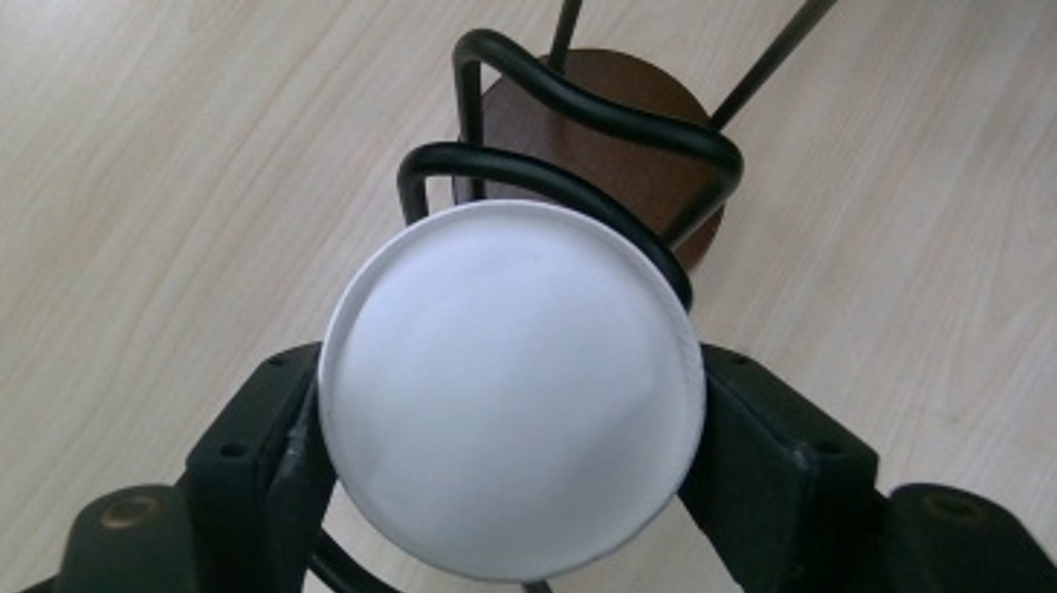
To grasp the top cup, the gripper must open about 5 cm.
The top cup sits 8 cm from the camera.
